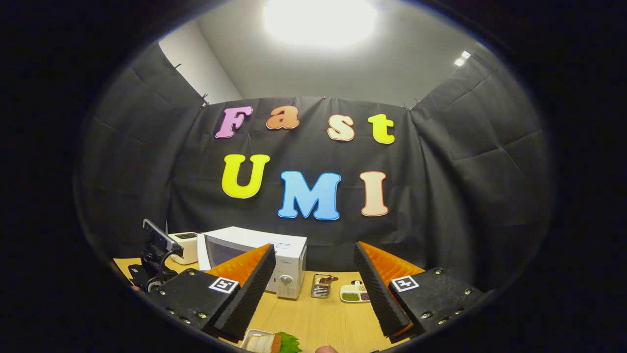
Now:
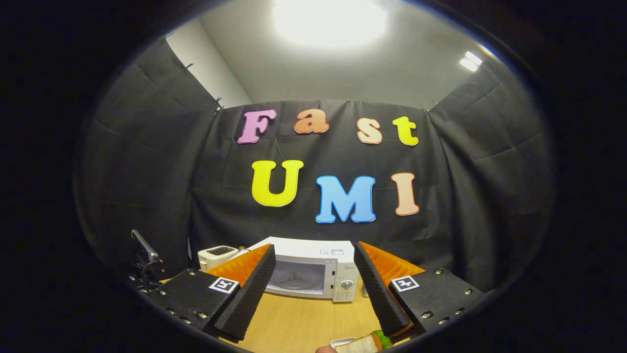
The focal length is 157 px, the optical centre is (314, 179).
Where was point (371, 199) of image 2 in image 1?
[335, 197]
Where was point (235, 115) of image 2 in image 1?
[217, 111]
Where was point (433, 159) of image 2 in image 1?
[409, 158]
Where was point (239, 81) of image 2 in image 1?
[231, 77]
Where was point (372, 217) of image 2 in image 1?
[335, 216]
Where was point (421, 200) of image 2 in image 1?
[391, 201]
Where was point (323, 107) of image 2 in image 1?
[297, 103]
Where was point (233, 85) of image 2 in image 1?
[224, 82]
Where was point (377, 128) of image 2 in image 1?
[350, 125]
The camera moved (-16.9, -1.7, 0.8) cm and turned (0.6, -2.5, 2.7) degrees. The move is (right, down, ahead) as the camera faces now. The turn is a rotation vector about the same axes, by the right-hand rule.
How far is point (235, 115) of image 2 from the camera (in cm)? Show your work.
Match in image 1: (217, 111)
Lens distortion: too large to triangulate
Estimated depth ≈ 103.3 cm
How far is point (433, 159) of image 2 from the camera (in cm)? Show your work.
Match in image 1: (409, 158)
Lens distortion: too large to triangulate
Estimated depth ≈ 86.3 cm
